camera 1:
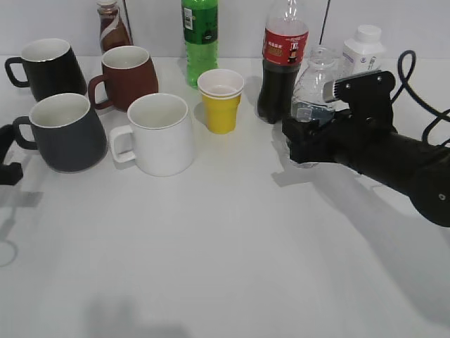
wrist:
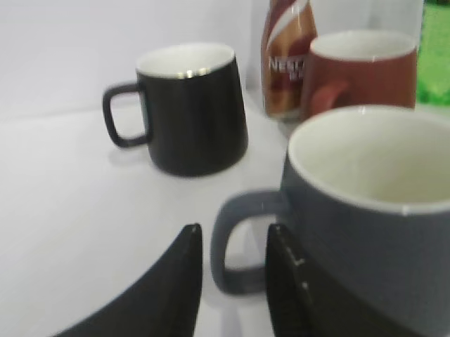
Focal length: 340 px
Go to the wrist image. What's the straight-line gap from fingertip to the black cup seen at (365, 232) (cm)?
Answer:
I estimate 4.7 cm.
